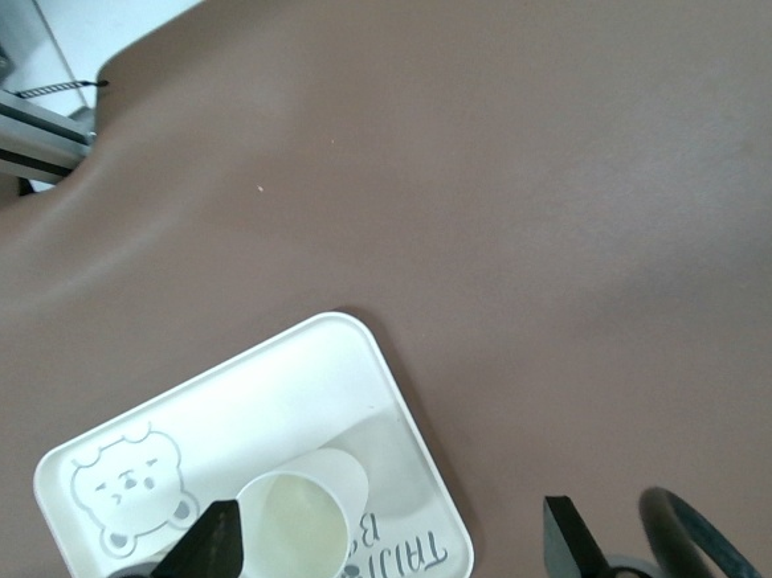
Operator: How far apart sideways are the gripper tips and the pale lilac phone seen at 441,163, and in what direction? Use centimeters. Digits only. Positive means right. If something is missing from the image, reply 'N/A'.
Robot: N/A
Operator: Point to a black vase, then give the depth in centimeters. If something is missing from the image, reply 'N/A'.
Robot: N/A
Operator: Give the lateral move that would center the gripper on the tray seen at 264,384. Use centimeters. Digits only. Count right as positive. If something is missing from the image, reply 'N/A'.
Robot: -10.8
